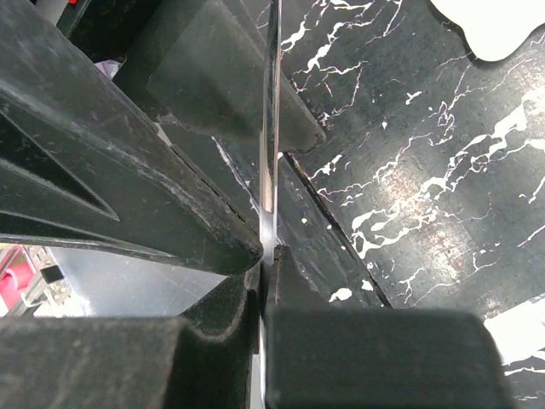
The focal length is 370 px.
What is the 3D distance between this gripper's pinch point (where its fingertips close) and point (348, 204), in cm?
24.4

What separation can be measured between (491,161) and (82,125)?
328 mm

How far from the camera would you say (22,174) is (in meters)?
0.083

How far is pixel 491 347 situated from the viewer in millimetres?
32

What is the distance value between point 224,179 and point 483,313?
311 millimetres

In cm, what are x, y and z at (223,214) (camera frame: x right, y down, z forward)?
(-1.1, 0.2, 8.5)

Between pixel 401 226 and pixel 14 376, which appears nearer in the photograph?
pixel 14 376

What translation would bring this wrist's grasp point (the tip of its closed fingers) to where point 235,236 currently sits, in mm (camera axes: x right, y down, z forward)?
(-7, -12, -63)

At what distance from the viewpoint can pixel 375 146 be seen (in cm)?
35.6

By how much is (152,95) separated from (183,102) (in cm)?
1.5

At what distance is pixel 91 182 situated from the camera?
3.29 inches

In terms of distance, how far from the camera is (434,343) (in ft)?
0.102

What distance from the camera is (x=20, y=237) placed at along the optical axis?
0.098 m

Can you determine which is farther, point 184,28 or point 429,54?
point 429,54

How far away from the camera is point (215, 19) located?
0.433 feet

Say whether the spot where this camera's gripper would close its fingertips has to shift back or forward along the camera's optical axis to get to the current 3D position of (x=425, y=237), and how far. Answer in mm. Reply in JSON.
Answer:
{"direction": "forward", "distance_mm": 196}

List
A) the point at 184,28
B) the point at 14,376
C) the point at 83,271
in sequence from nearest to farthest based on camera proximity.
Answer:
1. the point at 14,376
2. the point at 184,28
3. the point at 83,271

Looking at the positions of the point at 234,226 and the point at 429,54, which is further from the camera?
the point at 429,54

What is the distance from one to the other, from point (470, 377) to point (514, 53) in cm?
34.2

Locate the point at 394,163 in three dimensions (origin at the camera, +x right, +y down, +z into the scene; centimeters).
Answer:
(11.7, -4.0, 35.0)

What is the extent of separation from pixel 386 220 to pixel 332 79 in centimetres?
15.0

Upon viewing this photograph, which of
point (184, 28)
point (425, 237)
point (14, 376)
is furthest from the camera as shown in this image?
point (425, 237)

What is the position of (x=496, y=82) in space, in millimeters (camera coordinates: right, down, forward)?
(186, -101, 297)

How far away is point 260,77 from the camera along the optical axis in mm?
138

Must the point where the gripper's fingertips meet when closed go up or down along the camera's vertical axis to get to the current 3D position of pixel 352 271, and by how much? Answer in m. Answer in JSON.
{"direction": "down", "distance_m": 0.053}

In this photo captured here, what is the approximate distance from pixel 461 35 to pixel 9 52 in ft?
1.106

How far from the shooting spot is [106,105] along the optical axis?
74mm
